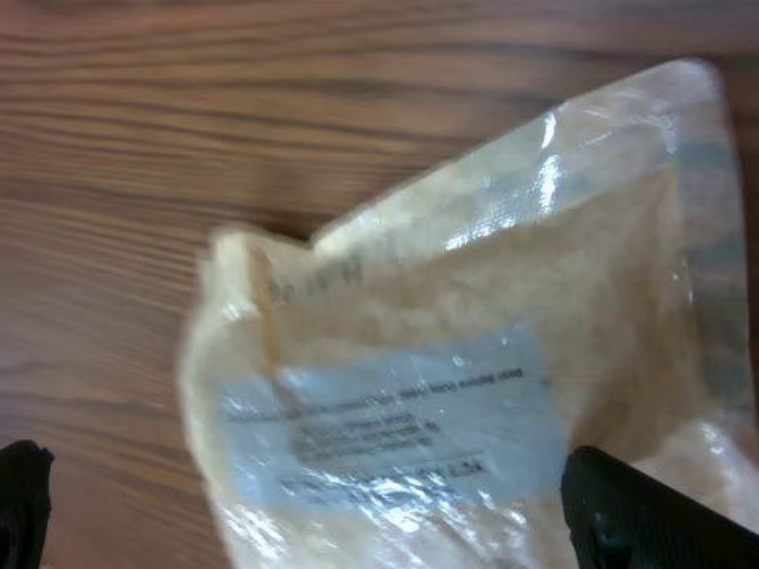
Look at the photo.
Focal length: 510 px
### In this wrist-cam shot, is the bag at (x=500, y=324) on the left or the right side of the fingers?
right

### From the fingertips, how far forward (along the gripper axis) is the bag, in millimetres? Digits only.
31

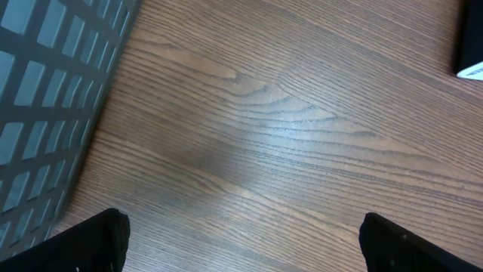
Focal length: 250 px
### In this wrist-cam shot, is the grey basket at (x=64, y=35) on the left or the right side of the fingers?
left

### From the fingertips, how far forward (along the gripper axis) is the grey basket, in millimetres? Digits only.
91

